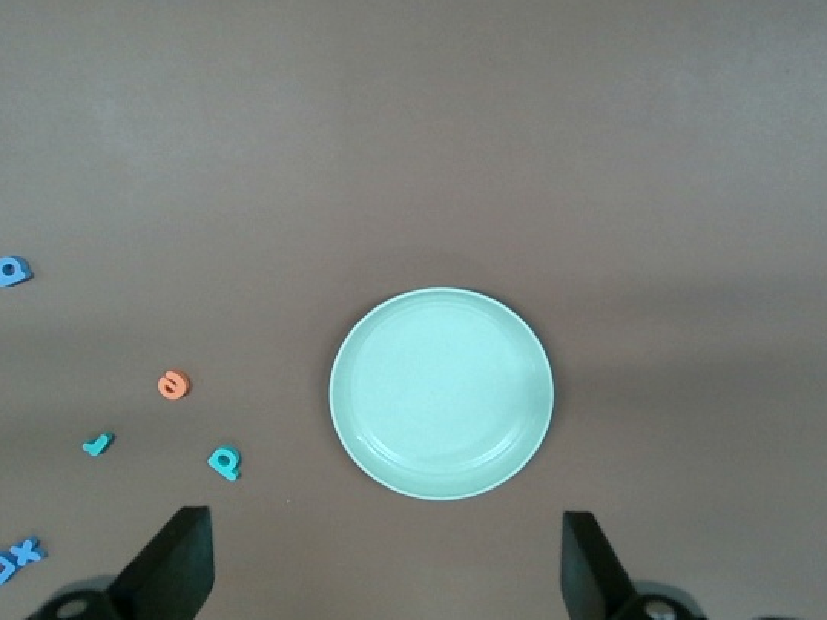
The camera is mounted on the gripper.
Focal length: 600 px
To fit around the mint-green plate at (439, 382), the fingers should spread 0.198 metres.
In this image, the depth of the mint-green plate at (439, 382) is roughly 0.546 metres.
